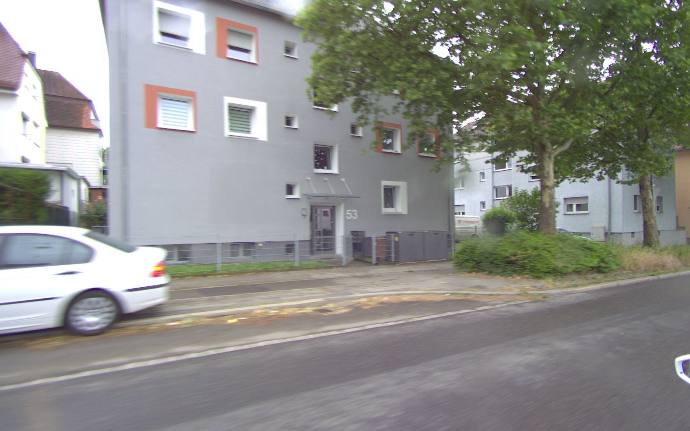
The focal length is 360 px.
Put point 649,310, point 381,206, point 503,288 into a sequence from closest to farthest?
point 649,310 < point 503,288 < point 381,206

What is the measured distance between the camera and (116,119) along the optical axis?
11.8 m

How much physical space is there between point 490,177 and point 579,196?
772 cm

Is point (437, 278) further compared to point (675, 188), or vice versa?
point (675, 188)

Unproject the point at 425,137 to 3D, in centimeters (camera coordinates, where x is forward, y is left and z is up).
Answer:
(1111, -251, 235)

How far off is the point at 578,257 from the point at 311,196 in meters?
9.89

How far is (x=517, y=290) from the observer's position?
23.6 feet

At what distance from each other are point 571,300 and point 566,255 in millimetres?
2348

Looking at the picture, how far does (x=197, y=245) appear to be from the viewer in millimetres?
12979

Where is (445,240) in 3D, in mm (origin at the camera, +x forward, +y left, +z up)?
(19353, -5510, -1289)

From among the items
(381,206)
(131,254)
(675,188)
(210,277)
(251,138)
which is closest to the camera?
(131,254)

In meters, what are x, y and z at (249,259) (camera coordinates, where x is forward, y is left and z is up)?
(12.82, 3.44, -1.52)

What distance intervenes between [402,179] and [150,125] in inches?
439

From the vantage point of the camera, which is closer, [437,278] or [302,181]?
[437,278]

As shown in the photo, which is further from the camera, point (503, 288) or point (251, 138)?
point (251, 138)

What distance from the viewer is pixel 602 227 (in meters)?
24.2

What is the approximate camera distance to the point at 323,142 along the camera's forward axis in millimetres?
16047

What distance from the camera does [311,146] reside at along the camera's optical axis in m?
15.3

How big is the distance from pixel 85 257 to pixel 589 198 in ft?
94.5

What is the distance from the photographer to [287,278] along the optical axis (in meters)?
9.55

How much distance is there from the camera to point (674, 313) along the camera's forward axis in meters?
5.82

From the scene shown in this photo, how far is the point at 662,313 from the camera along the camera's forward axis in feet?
19.0

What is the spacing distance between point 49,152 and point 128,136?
2954cm
